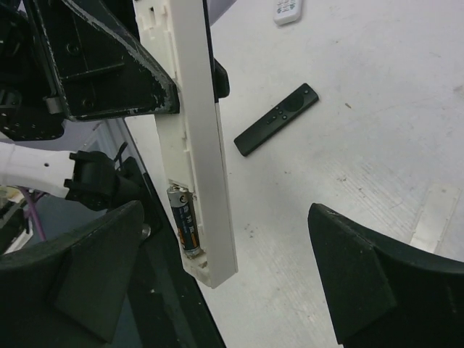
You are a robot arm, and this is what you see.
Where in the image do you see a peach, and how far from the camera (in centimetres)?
I'd need a view that shows the peach, and this one doesn't.
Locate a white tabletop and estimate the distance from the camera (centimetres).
<377, 87>, 40.0 centimetres
